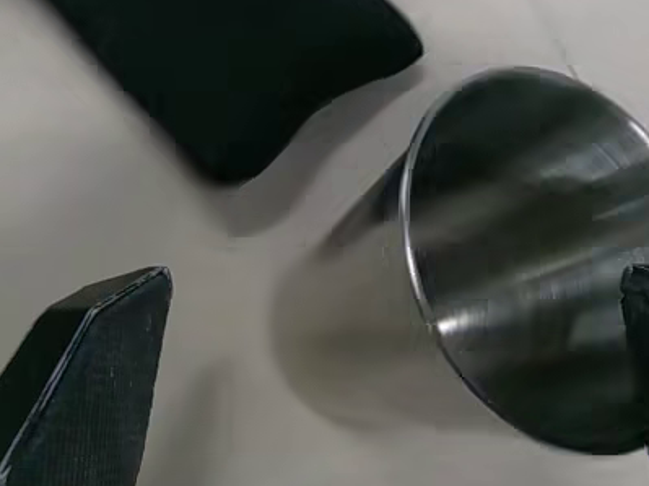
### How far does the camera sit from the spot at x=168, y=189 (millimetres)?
160

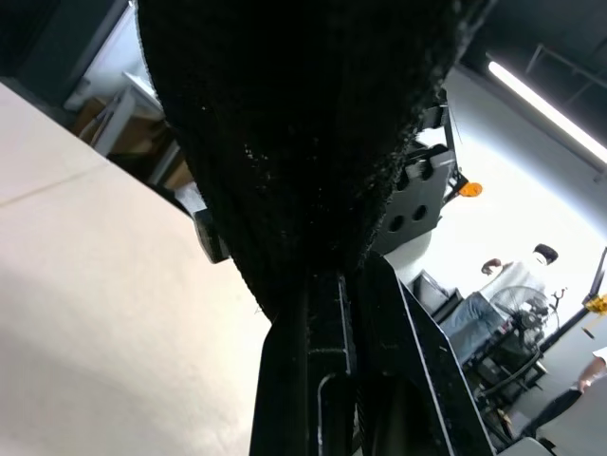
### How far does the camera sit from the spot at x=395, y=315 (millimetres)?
65

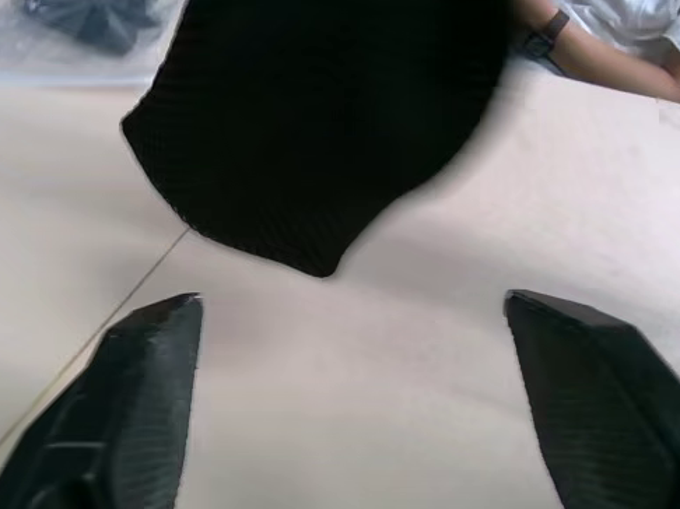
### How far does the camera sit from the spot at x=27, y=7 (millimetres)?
539

